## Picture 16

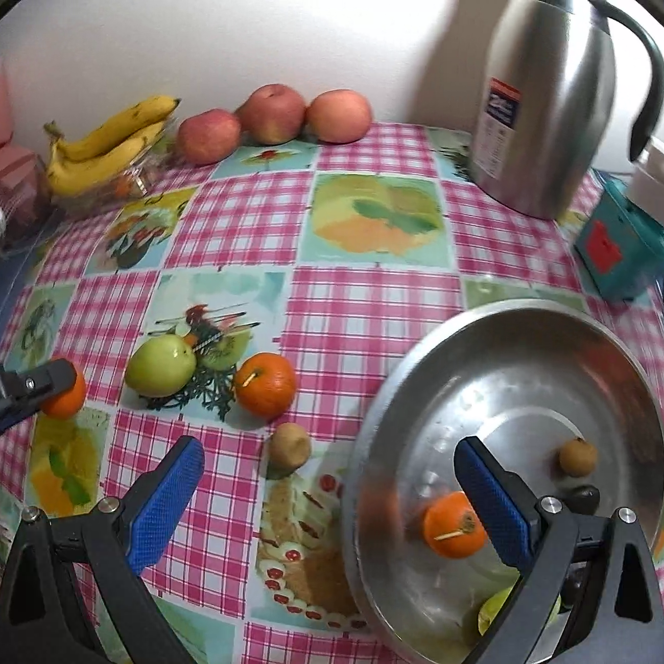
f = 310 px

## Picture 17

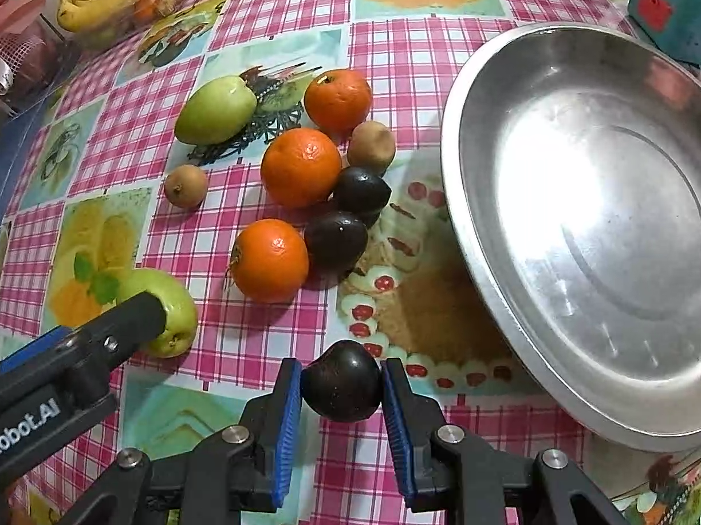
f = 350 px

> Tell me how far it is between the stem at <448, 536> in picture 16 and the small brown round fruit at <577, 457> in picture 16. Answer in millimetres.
96
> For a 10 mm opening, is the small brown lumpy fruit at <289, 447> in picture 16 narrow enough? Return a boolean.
False
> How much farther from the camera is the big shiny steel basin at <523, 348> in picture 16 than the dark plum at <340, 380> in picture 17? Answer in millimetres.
67
